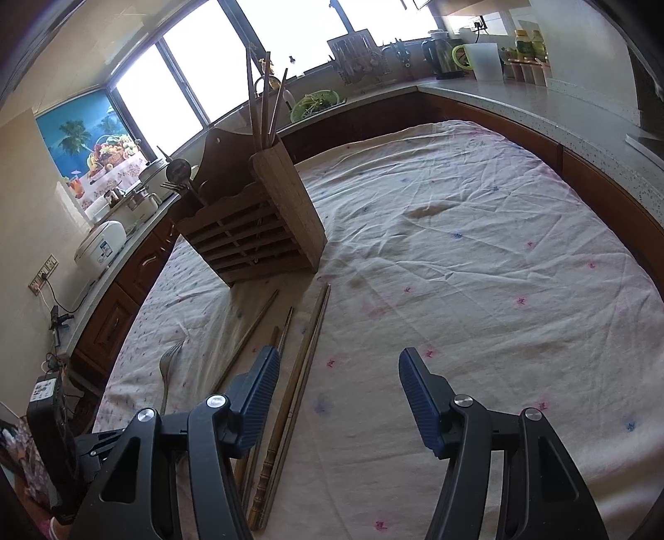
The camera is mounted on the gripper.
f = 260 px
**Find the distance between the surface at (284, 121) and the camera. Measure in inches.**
About 56in.

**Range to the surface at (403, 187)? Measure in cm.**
The surface at (403, 187) sits about 33cm away.

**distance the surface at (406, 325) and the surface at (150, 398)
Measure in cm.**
roughly 32cm

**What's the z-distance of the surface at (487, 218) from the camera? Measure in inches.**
Close to 9in.

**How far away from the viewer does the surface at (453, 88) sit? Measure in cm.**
58cm.

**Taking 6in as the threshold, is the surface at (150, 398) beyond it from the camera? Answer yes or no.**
yes

